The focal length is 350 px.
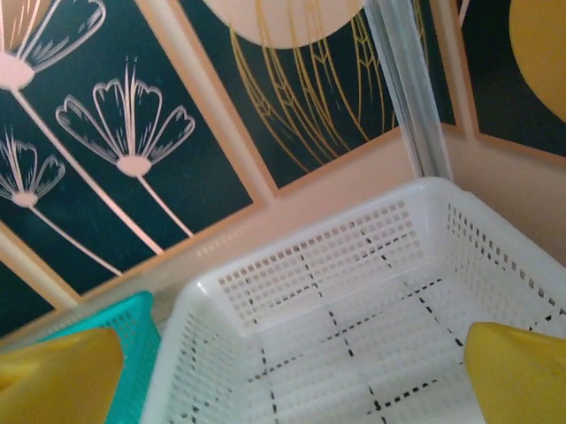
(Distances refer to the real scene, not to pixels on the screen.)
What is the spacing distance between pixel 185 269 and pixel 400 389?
360 millimetres

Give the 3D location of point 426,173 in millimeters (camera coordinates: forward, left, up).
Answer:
(551, -228, 67)

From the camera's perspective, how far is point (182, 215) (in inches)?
20.41

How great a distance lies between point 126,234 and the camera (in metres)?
0.51

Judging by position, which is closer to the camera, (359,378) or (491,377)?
(491,377)

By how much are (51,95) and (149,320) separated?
11.74 inches

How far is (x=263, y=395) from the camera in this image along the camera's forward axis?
390mm

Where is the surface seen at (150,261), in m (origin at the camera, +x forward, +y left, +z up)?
(0.539, 0.204, -0.070)

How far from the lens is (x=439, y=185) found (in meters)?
0.39

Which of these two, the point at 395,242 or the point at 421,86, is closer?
the point at 395,242

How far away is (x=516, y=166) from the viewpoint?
0.39 m

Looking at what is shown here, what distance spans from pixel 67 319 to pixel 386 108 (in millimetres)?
589

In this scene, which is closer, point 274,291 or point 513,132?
point 513,132

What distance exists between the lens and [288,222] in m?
0.56

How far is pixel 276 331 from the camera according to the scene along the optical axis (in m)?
0.46

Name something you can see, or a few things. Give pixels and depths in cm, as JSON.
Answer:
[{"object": "white basket", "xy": [354, 309], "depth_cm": 42.6}]

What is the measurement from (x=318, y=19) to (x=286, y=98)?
0.344ft

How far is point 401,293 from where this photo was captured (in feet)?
1.36
